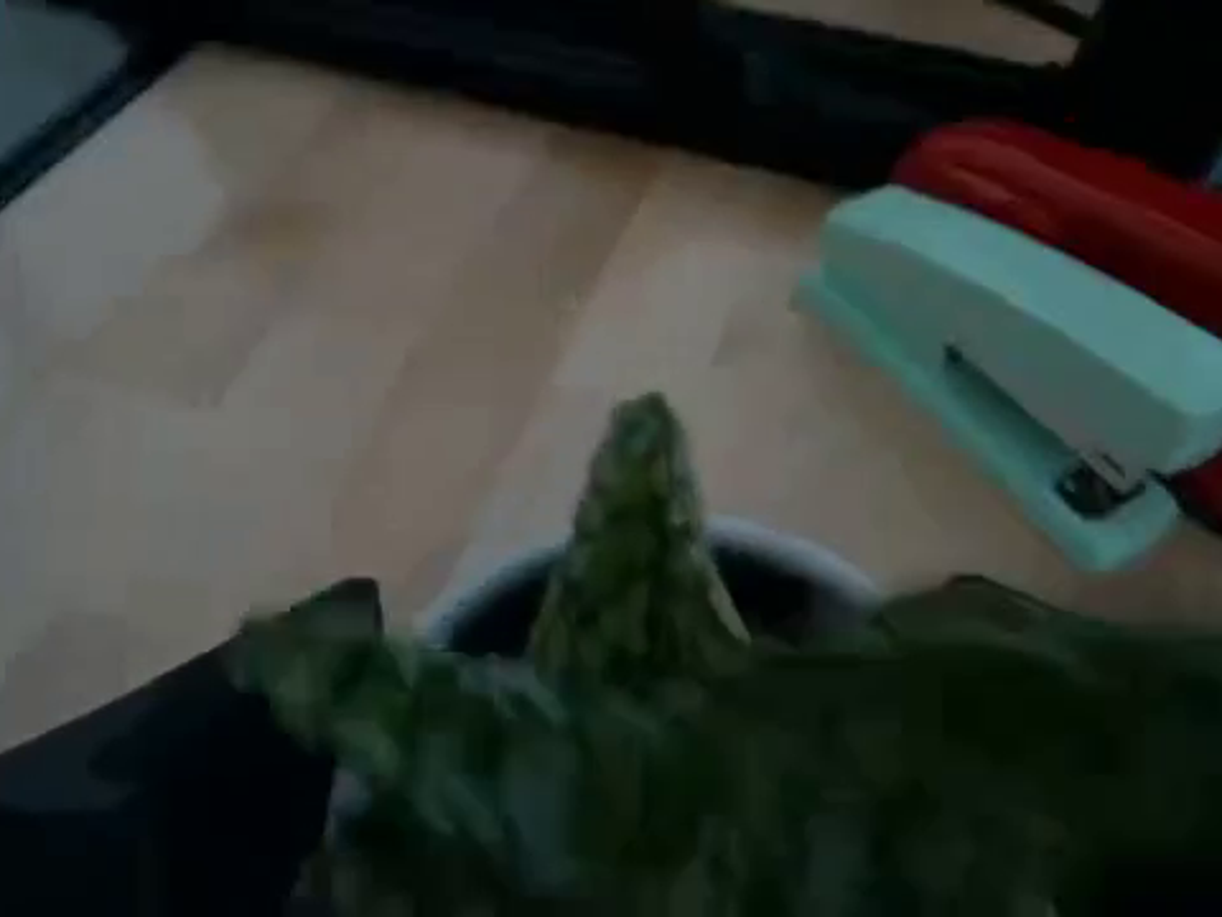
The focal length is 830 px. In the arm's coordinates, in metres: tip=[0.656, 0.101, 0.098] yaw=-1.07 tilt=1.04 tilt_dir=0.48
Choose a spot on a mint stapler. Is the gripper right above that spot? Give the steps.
Mint stapler: at (1075, 383)
Where the gripper would land: (618, 794)
Gap right in the picture ≈ 0.101 m
Gap up in the picture ≈ 0.076 m
Picture right, in the arm's axes = (cos(yaw), sin(yaw)) = (cos(-1.07), sin(-1.07)) = (0.480, -0.877)
Picture up, in the arm's axes = (-sin(yaw), cos(yaw)) = (0.877, 0.480)
Move = gap right × picture right + gap up × picture up = 0.101 × (0.480, -0.877) + 0.076 × (0.877, 0.480) = (0.115, -0.052) m
Target = tip + move = (0.656, 0.101) + (0.115, -0.052) = (0.771, 0.049) m
Length of the move = √(0.115² + (-0.052)²) = 0.126 m
Lined up (within 0.02 m)? 0.126 ≥ 0.02, so no
